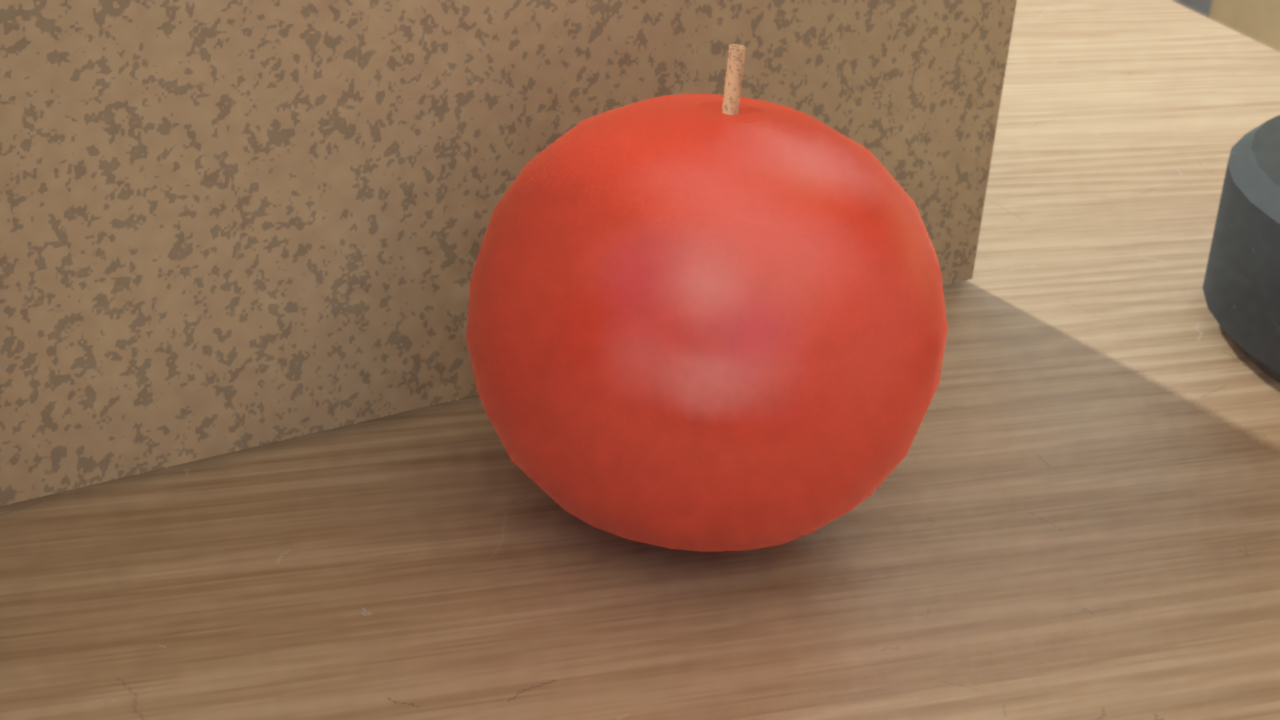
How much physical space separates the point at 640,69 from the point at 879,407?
0.311 feet

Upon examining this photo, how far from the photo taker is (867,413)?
34.9 cm

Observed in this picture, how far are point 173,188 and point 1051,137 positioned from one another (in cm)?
28.9

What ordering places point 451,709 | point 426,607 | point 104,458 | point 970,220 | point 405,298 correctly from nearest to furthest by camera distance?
point 451,709, point 426,607, point 104,458, point 405,298, point 970,220

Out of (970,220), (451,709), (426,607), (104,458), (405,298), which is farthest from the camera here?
(970,220)

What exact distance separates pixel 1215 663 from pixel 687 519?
8.2 cm

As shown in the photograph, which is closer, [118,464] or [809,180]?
[809,180]

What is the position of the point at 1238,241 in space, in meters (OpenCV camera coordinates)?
(0.116, -0.023, 0.471)

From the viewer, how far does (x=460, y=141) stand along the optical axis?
39.9cm

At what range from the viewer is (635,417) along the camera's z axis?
34.3 centimetres

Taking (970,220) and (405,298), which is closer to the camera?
(405,298)

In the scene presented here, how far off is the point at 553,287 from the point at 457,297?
0.067m

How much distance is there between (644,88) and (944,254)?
0.313ft

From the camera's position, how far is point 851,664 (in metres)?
0.350

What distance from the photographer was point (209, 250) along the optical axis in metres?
0.375

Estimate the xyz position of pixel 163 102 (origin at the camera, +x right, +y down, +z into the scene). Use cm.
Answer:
(-7.1, -3.8, 36.0)

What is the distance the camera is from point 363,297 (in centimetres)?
39.8

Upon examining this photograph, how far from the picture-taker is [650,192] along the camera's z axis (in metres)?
0.345

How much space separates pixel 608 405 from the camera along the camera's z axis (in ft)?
1.127

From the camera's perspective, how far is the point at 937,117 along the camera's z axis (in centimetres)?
47.3

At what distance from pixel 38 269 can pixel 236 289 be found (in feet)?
0.115

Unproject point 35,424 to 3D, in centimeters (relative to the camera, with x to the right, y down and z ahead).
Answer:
(-9.2, 1.0, 36.7)

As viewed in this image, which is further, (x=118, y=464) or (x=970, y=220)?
(x=970, y=220)
